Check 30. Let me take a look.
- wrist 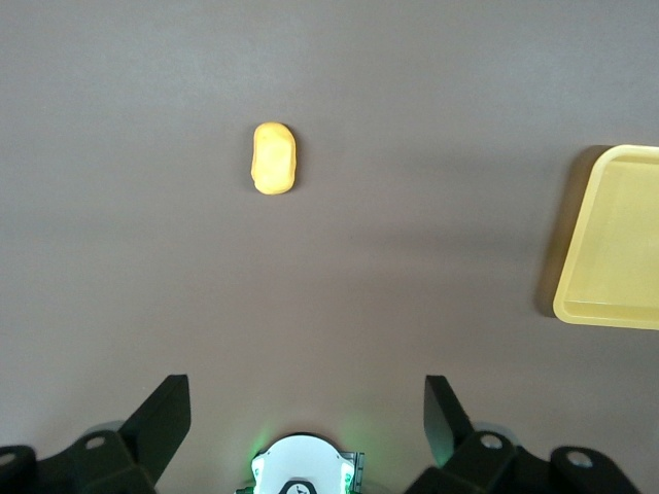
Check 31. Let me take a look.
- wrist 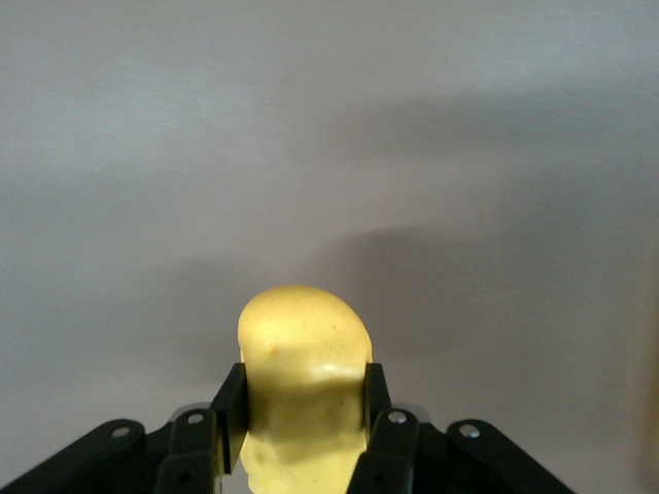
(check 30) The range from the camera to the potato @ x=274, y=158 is 50 cm.
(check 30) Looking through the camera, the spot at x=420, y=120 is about 52 cm away.
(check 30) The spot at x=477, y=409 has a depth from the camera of 67 cm.
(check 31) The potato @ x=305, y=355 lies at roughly 13 cm from the camera.
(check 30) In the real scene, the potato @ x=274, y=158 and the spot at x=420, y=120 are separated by 20 cm, point to point.
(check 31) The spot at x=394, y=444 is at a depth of 10 cm.
